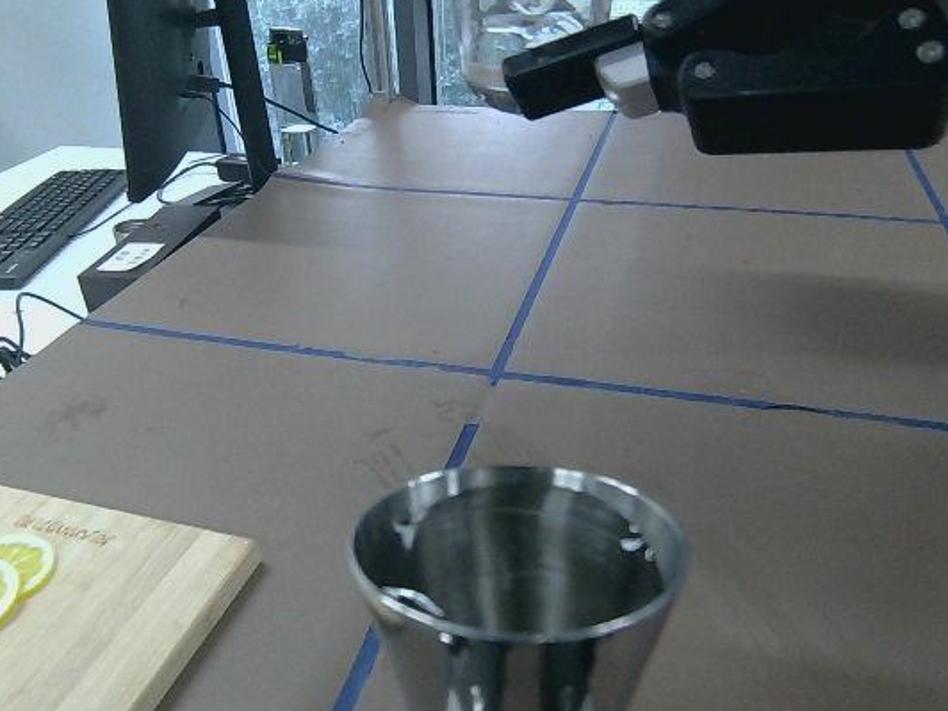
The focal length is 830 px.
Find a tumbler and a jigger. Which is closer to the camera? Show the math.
Tumbler: pixel (526, 16), depth ≈ 23.4 cm
Jigger: pixel (519, 613), depth ≈ 17.7 cm
Comparison: 17.7 < 23.4
Closer to the camera: jigger
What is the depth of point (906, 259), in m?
0.807
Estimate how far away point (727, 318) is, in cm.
72.4
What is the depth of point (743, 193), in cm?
97.7
